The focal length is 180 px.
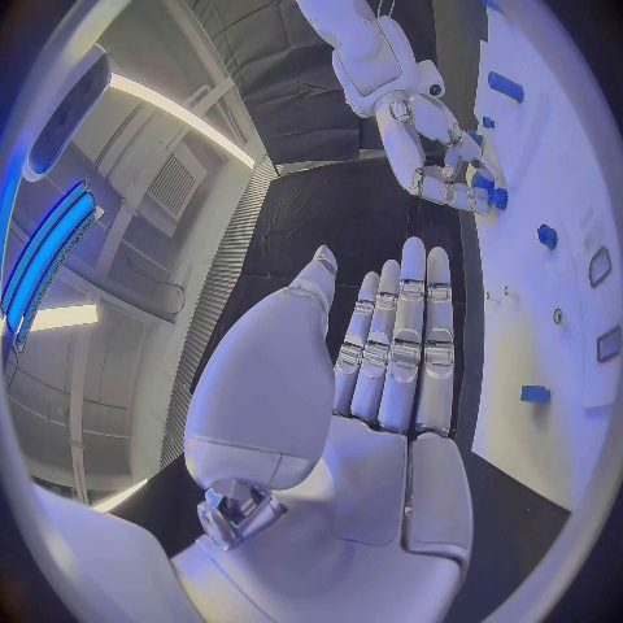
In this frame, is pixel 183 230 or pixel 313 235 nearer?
pixel 313 235

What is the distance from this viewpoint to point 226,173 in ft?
6.596

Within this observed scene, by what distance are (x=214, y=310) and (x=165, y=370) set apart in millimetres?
874

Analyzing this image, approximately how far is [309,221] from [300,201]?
0.209 metres

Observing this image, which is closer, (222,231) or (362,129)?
(362,129)

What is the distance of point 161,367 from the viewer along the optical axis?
1437mm

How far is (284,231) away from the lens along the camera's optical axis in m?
1.148

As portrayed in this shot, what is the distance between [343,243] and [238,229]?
1.180 meters

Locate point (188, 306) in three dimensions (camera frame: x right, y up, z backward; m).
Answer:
(-1.285, 0.059, -1.529)

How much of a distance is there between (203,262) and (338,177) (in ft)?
4.957

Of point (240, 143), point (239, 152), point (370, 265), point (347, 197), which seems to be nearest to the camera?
point (370, 265)

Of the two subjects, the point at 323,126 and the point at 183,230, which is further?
the point at 183,230

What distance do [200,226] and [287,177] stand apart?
1.262 meters

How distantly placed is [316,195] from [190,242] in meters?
1.663

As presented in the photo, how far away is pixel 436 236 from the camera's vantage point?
670mm

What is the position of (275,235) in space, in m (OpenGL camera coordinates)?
(-0.273, 0.446, -1.178)

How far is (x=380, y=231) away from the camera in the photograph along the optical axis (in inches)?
32.37

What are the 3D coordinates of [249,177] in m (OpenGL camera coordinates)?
(-0.828, 1.410, -1.912)

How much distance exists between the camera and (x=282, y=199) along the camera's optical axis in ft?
4.183

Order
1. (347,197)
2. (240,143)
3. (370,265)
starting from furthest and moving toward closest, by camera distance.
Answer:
(240,143) > (347,197) > (370,265)

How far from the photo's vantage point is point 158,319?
159.5 centimetres

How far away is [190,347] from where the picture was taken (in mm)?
1365

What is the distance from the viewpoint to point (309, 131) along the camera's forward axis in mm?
1059
